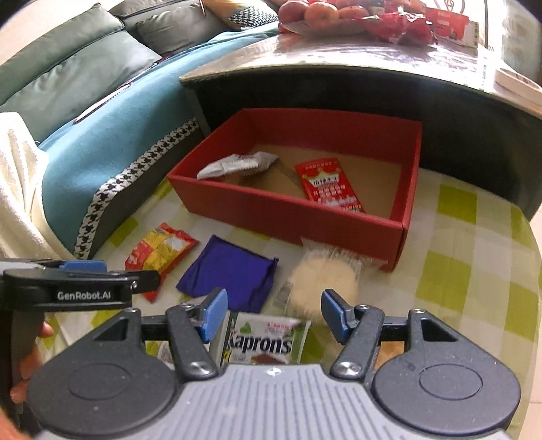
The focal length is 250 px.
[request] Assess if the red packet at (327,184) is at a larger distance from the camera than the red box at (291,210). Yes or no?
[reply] Yes.
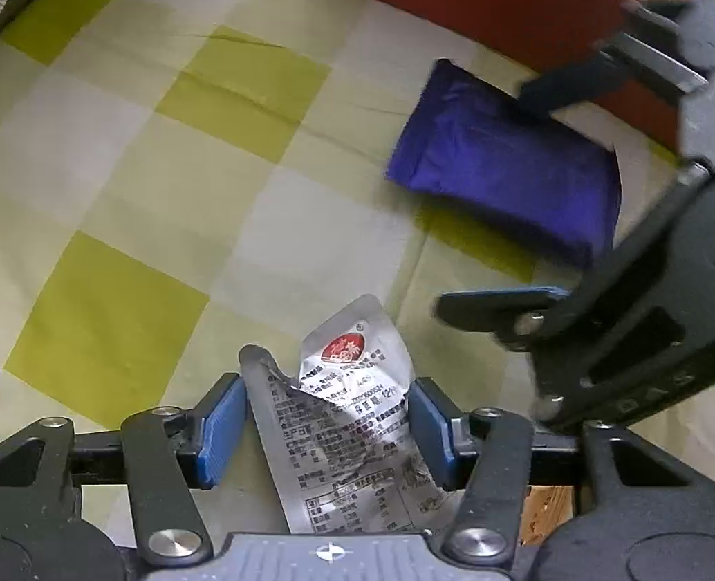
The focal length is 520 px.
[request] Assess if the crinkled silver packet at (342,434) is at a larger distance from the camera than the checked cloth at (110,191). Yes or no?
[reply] No.
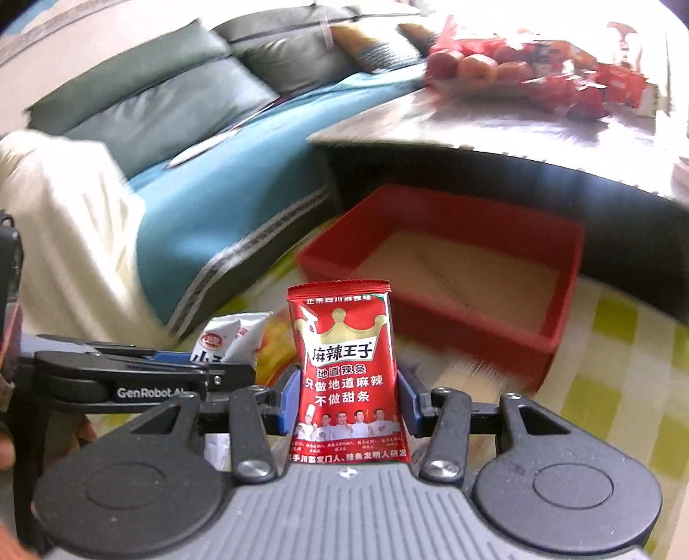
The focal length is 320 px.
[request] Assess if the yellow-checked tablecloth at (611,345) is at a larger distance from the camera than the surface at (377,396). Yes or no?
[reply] Yes.
